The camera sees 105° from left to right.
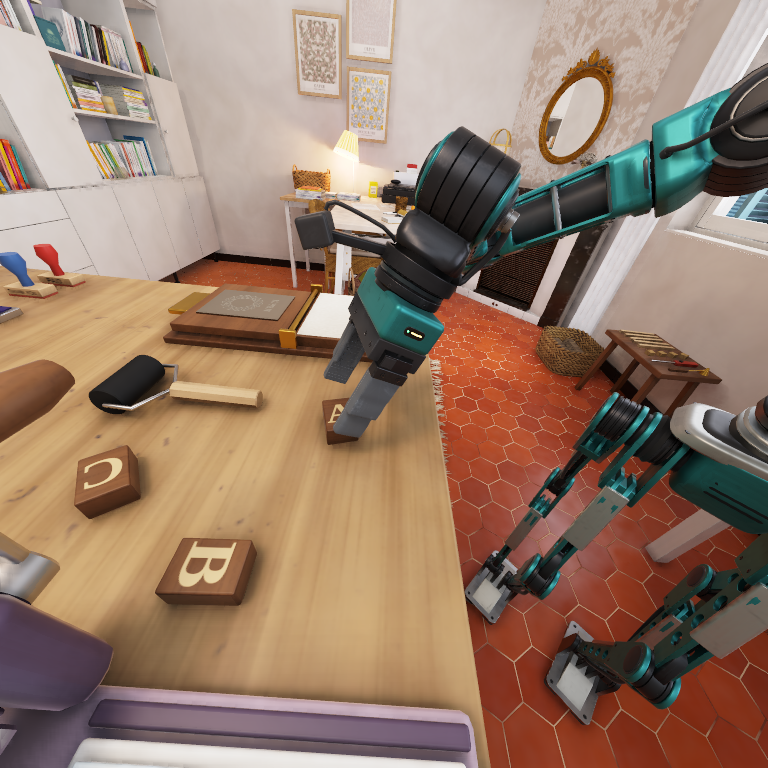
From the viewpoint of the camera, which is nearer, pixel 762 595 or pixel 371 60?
pixel 762 595

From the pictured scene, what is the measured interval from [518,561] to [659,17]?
3.331 metres

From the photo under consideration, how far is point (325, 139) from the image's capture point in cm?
272.0

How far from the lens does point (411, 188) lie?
8.440ft

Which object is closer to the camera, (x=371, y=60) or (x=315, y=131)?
(x=371, y=60)

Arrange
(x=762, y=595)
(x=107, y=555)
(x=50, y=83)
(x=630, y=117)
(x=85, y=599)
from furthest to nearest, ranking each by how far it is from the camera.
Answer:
(x=630, y=117) > (x=50, y=83) > (x=762, y=595) > (x=107, y=555) > (x=85, y=599)

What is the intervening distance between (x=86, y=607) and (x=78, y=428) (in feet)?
0.643

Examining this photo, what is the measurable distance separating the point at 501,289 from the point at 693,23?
1.840 meters

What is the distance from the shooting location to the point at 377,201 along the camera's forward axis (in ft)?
8.838

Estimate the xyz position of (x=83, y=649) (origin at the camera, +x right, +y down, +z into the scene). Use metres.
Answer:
(-0.137, 0.121, 0.132)

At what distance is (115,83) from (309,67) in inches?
58.45

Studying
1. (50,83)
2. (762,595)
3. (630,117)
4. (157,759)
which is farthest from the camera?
(630,117)

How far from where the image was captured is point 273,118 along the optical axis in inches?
104.12

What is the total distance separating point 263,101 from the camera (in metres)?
2.578

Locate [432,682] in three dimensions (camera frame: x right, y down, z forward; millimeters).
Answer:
(30, 184, 179)

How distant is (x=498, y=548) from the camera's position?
1.103 meters

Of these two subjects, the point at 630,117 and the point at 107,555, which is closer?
the point at 107,555

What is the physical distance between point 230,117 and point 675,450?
3.845 metres

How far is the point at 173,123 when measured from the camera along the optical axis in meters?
2.495

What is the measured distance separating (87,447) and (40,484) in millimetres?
42

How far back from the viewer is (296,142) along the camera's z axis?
2743 millimetres

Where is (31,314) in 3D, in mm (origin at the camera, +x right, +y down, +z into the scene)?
(-577, -114, 474)

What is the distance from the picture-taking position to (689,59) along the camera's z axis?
5.740ft
